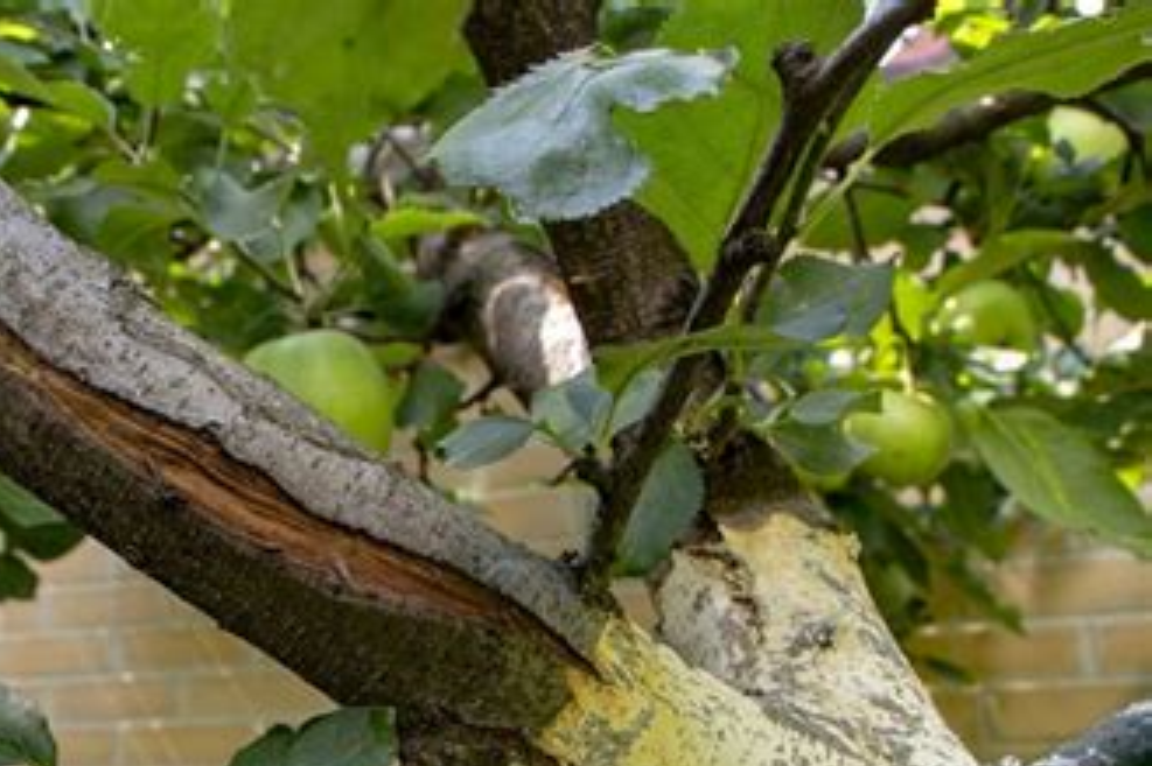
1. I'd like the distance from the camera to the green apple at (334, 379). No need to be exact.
It's roughly 970 mm from the lens.
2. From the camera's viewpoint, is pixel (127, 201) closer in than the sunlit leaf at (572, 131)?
no
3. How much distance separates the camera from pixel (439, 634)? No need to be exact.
Depth: 660 mm.
